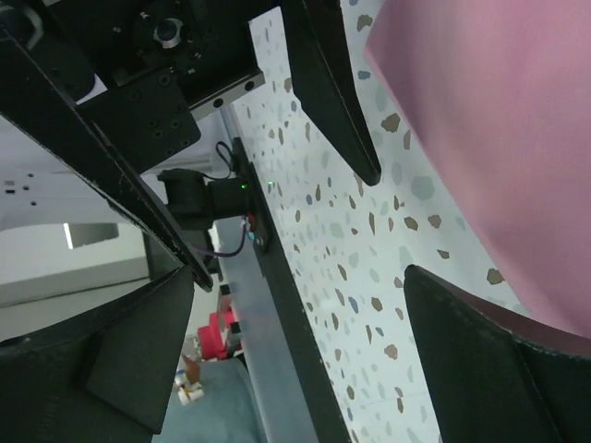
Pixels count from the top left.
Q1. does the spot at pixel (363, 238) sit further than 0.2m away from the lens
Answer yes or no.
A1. Yes.

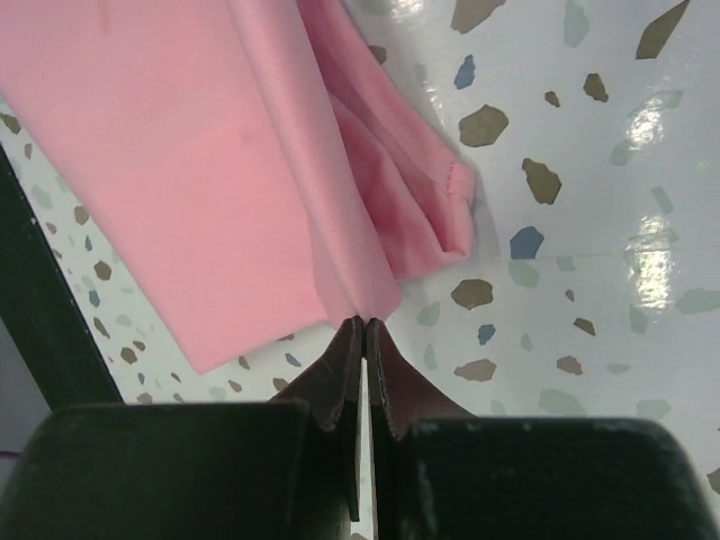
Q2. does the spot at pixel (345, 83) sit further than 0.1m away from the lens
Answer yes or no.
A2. Yes.

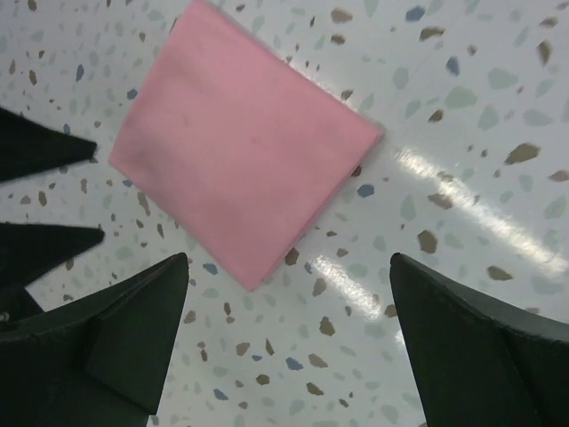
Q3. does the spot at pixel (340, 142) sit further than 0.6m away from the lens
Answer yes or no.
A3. No.

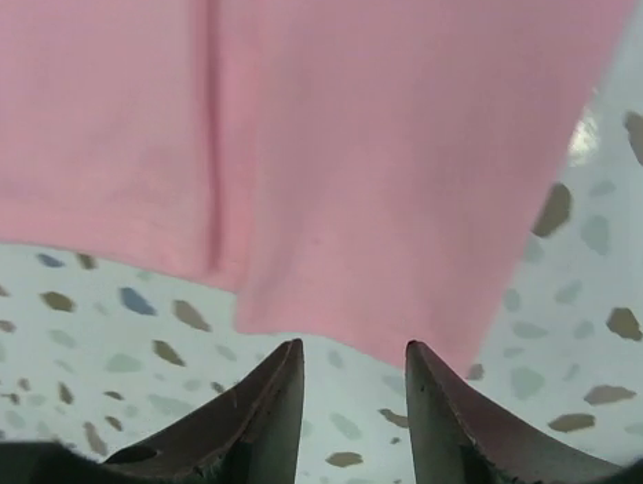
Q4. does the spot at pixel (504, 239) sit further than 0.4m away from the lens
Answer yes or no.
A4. No.

